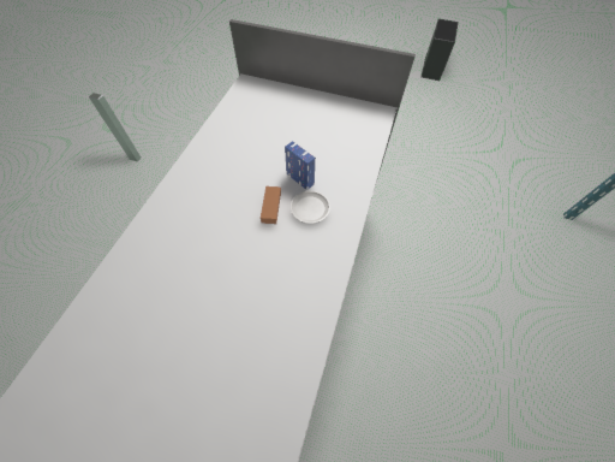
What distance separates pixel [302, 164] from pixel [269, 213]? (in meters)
0.20
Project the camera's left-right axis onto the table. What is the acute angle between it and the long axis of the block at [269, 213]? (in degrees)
86
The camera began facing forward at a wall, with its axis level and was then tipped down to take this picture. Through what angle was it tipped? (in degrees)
59
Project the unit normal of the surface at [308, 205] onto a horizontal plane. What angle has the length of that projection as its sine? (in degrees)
0
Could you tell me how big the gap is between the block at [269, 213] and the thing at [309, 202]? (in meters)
0.04
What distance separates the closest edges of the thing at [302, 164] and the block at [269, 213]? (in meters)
0.07
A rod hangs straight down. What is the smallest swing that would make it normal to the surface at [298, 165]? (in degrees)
89
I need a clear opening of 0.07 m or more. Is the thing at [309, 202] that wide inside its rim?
yes
